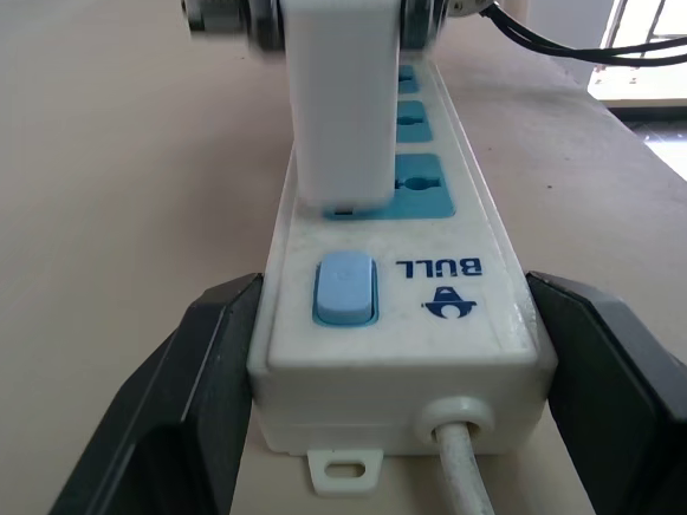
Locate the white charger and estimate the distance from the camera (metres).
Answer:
(343, 102), 0.093 metres

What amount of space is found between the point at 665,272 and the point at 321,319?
0.403 feet

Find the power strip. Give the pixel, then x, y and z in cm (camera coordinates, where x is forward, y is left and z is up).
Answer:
[399,326], at (9.0, -1.1, -1.3)

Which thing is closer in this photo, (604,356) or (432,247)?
(604,356)

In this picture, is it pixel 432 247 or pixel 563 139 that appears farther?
pixel 563 139

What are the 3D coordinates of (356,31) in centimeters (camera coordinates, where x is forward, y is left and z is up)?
(7.9, -0.2, 3.9)

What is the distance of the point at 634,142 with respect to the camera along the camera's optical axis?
0.703 ft

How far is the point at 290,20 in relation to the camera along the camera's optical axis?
0.260ft

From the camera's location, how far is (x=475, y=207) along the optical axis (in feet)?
0.39

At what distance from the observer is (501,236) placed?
0.11m

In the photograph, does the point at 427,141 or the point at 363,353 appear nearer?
the point at 363,353

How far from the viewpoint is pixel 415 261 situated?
104 millimetres

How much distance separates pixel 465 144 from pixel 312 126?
0.07 meters

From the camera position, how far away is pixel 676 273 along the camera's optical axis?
148mm

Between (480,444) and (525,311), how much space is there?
30 mm

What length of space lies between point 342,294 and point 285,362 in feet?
0.06

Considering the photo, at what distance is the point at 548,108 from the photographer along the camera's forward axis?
246mm

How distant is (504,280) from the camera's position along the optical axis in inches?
3.86

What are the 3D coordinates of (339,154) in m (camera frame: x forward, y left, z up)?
(0.103, 0.001, 0.023)
